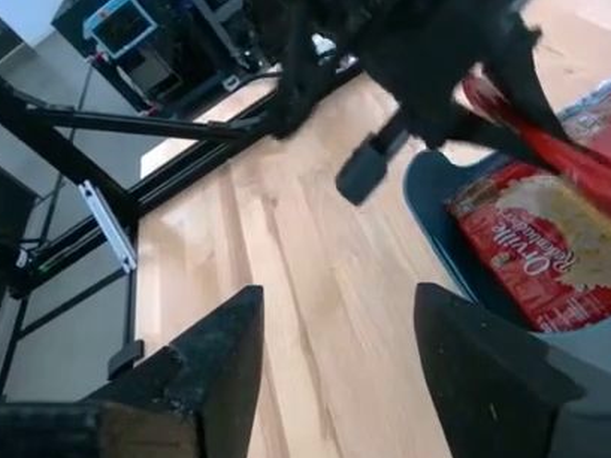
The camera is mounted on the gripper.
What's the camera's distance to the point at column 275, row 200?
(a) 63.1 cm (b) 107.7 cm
a
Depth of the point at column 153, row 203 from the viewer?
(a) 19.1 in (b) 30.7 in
b
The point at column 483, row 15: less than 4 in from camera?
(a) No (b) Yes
a
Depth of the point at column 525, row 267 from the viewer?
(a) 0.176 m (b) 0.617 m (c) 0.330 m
c
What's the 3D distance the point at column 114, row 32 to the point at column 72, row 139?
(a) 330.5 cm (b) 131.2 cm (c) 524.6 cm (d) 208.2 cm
d
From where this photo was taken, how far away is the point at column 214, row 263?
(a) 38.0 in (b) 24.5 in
b
